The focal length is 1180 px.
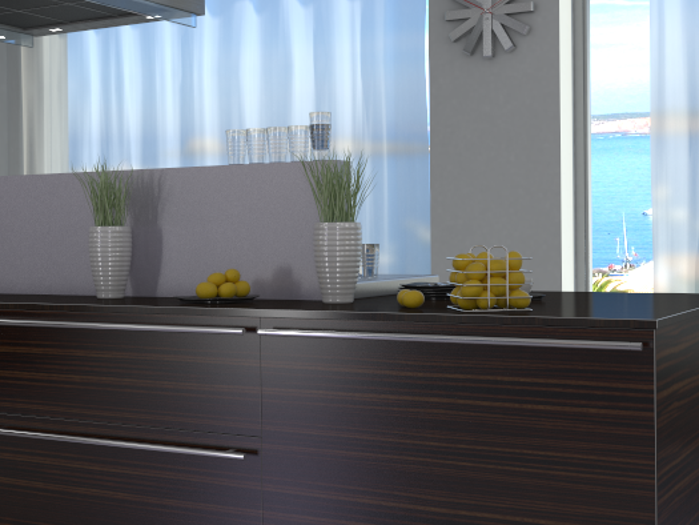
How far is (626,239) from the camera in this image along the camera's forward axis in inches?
256

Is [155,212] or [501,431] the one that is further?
[155,212]

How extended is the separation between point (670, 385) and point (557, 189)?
349 centimetres

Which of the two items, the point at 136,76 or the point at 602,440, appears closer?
the point at 602,440

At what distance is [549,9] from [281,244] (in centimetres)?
312

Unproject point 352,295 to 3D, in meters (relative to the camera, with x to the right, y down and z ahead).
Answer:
(0.01, 0.10, 3.61)

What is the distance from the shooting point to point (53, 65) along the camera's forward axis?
317 inches

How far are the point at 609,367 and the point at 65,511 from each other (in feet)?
5.86

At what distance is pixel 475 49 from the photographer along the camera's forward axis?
657 cm

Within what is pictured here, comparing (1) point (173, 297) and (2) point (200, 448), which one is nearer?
(2) point (200, 448)

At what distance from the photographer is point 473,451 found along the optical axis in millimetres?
3052

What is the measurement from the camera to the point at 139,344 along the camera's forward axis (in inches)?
139

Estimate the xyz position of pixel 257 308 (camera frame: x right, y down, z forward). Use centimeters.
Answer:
(-26, 13, 337)

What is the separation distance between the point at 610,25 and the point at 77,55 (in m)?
3.58

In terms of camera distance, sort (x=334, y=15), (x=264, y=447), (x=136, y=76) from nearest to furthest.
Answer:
(x=264, y=447) < (x=334, y=15) < (x=136, y=76)

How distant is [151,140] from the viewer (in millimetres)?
7681

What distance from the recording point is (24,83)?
8132 mm

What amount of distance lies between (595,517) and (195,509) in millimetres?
1181

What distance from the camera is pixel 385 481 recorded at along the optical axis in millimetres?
3167

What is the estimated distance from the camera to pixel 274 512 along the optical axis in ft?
10.9

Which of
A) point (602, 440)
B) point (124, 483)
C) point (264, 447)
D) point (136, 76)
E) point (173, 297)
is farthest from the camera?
point (136, 76)

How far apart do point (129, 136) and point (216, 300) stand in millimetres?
4437

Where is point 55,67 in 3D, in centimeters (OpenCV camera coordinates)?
(-204, -135, 805)
